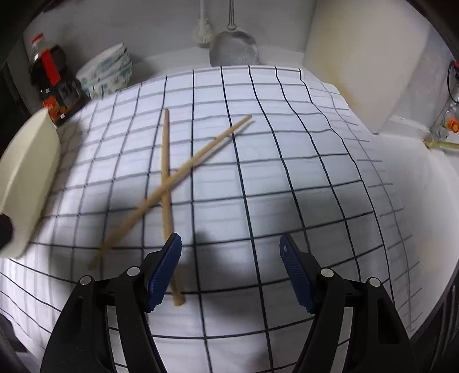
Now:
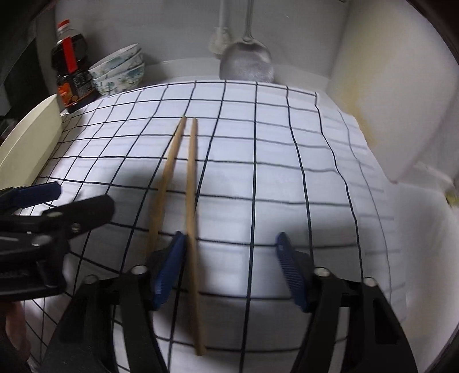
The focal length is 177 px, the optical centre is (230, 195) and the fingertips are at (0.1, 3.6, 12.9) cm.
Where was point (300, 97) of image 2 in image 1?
[287, 74]
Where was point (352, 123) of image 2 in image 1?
[334, 91]
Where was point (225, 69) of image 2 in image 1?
[215, 57]
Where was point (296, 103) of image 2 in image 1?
[285, 80]
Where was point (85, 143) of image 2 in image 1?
[95, 147]
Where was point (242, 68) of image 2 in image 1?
[230, 54]
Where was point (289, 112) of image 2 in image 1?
[282, 89]
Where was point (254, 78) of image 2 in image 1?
[243, 62]
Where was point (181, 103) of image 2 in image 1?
[184, 94]
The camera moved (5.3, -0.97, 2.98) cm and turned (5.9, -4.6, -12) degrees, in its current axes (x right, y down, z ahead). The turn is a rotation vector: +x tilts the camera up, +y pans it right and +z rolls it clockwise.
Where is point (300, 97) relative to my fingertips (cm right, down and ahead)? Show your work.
Same point in image 1: (287, 74)
Lens distortion: too large to triangulate
Estimated depth ≈ 22.3 cm
Right of the camera ≈ 10.6 cm
Down from the camera ≈ -15.0 cm
From the fingertips = (right, down, depth) - fingertips = (10.6, -15.0, 22.3) - (0.1, 3.6, 12.9) = (10.5, -18.6, 9.4) cm
If I closed now, would that point be between the fingertips? no
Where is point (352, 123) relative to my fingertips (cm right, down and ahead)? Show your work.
Same point in image 1: (334, 91)
Lens distortion: too large to triangulate
Estimated depth ≈ 21.3 cm
Right of the camera ≈ 19.4 cm
Down from the camera ≈ -11.4 cm
From the fingertips = (right, down, depth) - fingertips = (19.4, -11.4, 21.3) - (0.1, 3.6, 12.9) = (19.3, -15.0, 8.4) cm
If I closed now, would that point be between the fingertips? no
